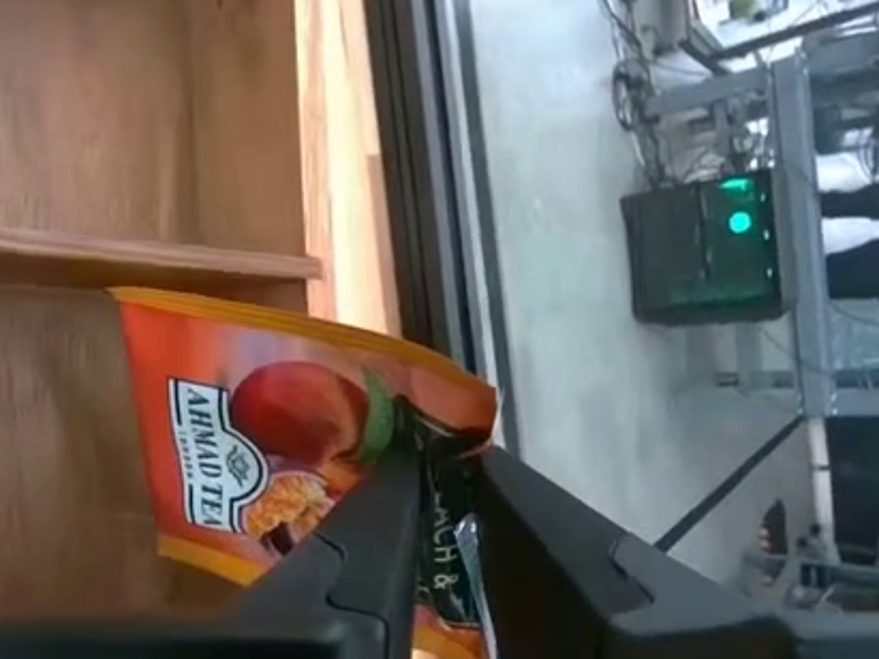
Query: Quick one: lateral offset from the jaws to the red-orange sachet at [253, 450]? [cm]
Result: left by 3.0 cm
